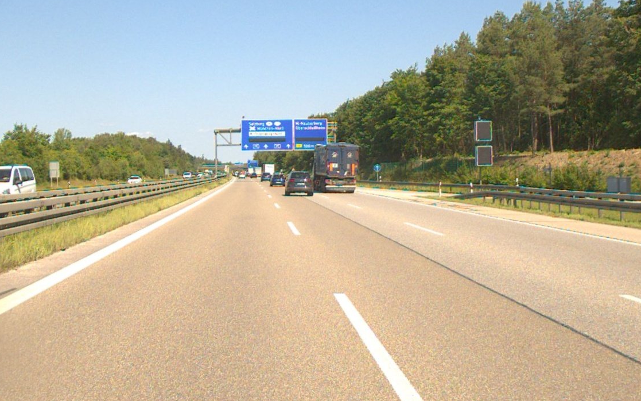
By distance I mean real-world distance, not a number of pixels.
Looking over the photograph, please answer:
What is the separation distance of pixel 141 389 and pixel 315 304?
14.4 feet

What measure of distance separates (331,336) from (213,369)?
1850 millimetres

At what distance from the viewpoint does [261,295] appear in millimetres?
11634

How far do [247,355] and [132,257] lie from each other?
29.2ft

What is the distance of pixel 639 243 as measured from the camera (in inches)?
819

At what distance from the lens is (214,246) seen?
62.1 ft

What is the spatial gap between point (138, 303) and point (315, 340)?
2903 millimetres

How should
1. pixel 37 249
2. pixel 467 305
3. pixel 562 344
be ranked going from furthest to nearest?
pixel 37 249
pixel 467 305
pixel 562 344

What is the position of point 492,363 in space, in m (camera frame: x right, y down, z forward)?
(1.39, 1.25, 7.55)

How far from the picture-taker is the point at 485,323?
9616mm

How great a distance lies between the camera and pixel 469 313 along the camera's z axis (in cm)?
1025

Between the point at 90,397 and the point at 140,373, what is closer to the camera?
the point at 90,397

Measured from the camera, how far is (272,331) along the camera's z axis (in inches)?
356

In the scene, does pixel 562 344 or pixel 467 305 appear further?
pixel 467 305

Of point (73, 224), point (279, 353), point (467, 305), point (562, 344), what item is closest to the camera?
point (279, 353)

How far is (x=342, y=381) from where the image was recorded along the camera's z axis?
6943mm

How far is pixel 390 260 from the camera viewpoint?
16453 millimetres

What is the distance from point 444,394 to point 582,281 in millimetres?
7321

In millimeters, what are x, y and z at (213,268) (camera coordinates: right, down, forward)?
(-1707, 1024, 14775)

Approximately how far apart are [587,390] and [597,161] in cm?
7696

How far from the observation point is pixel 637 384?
6.92 m

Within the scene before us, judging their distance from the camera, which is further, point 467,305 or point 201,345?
point 467,305

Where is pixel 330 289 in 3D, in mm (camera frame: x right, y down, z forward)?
(124, 1112, 12274)
